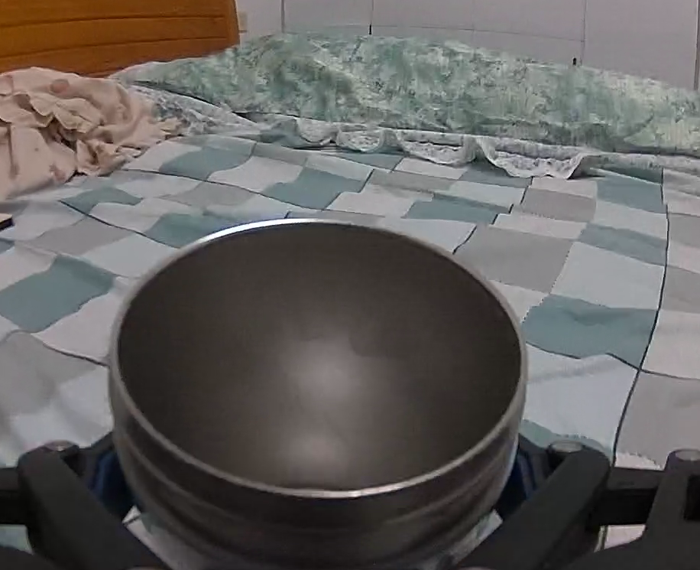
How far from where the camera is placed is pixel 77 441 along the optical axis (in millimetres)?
272

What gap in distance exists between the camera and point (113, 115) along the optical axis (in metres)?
0.978

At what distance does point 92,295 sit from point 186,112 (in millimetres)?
785

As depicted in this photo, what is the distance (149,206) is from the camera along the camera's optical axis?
2.198 ft

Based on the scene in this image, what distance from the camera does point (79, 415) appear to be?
289mm

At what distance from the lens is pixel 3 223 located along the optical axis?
61.0 cm

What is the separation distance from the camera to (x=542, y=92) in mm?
964

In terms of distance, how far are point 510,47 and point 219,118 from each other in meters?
1.357

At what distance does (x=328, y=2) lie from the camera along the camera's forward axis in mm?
2250

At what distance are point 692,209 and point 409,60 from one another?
0.683 meters

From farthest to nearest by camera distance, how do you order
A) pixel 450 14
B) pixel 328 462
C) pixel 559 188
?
pixel 450 14
pixel 559 188
pixel 328 462

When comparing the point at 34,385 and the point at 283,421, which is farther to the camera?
the point at 34,385

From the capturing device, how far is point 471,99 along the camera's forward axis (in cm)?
102.4

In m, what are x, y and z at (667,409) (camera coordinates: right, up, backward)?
(0.206, -0.080, -0.320)

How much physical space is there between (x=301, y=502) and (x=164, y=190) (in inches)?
28.17

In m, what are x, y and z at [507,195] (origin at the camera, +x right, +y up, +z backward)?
(0.211, 0.119, -0.734)

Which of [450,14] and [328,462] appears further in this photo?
[450,14]

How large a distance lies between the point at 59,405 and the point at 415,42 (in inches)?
44.23

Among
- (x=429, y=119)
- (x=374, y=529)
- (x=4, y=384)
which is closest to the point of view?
(x=374, y=529)

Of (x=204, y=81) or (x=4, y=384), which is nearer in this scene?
(x=4, y=384)

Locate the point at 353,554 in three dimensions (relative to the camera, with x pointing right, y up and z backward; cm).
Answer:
(0.1, -4.4, -8.5)

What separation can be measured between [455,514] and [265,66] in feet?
4.128

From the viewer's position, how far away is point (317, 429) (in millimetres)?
140
